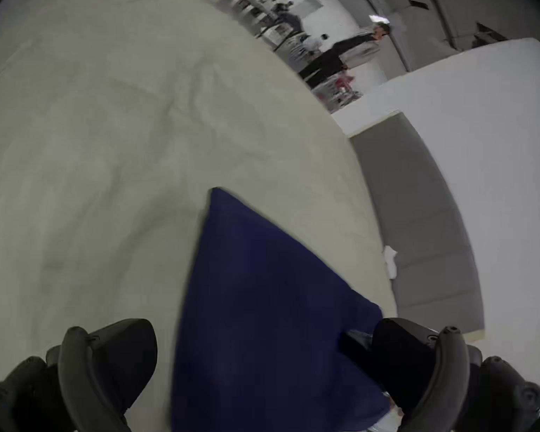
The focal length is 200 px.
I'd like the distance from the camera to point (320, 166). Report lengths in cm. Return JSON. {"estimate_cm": 43.8}
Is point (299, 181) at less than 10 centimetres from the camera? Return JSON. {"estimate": false}
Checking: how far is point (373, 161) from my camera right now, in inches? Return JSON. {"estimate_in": 36.5}
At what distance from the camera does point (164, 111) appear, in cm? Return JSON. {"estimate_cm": 16.7}
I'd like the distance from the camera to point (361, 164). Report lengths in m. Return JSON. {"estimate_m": 0.975}
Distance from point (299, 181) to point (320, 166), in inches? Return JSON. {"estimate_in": 5.5}
